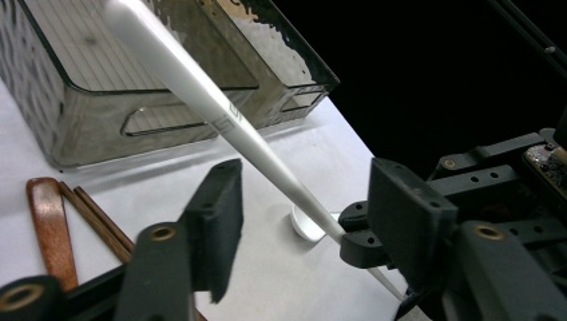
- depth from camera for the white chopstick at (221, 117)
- approximately 7.7 centimeters
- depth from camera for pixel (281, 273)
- approximately 25.7 centimeters
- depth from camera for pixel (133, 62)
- approximately 29.0 centimeters
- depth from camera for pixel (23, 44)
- approximately 16.9 centimeters
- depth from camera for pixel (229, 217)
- approximately 8.0 centimeters
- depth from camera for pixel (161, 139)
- approximately 23.7 centimeters
